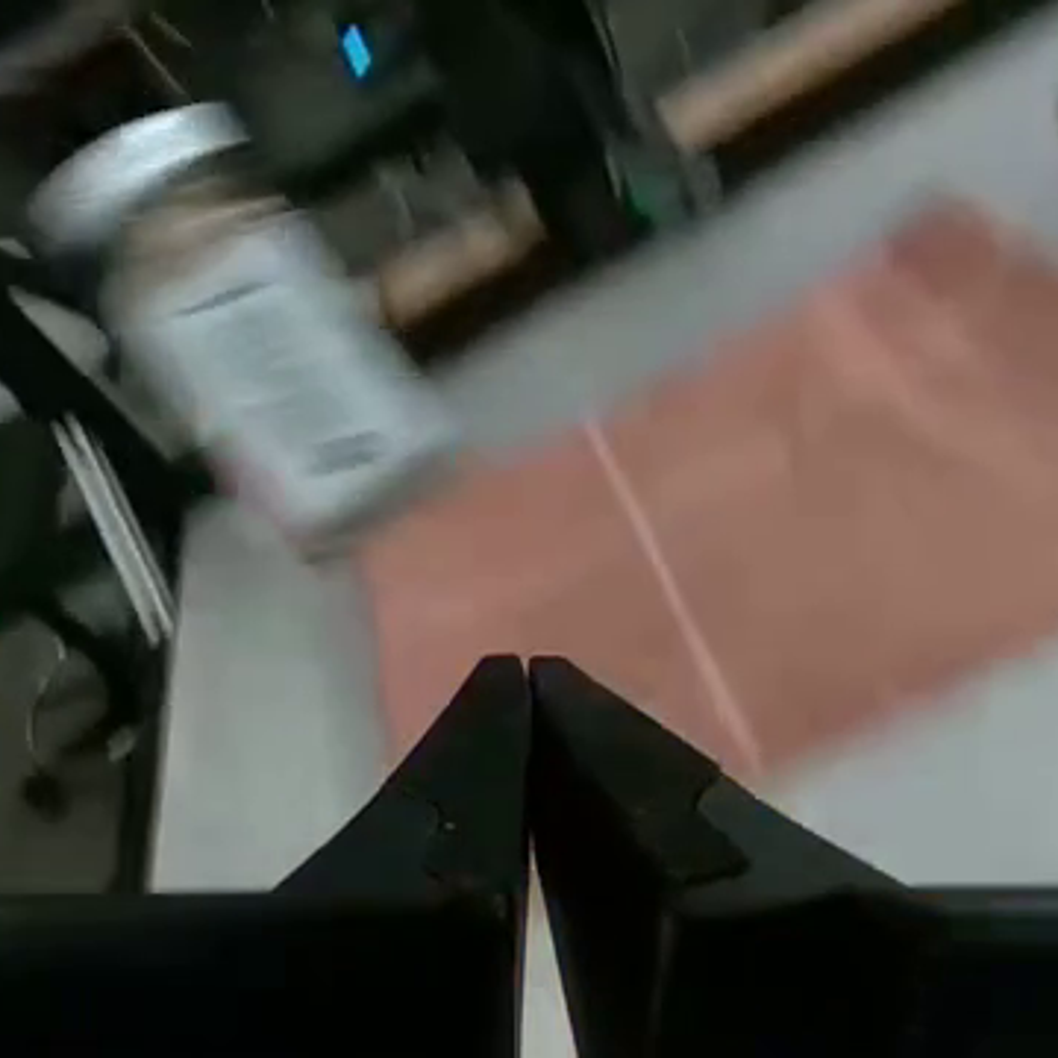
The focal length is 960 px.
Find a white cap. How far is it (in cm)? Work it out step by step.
Position in the image: (127, 163)
Opposite edges: (37, 234), (219, 105)
Size in the image = √((219 − 37)² + (234 − 105)²) = 223 px
True size ≈ 5.3 cm
Distance from the camera = focal length × true size ÷ size in the image = 960 × 5.3 ÷ 223 = 22.8 cm
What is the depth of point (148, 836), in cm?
50.6
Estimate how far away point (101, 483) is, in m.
0.646
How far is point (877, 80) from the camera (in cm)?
60.7
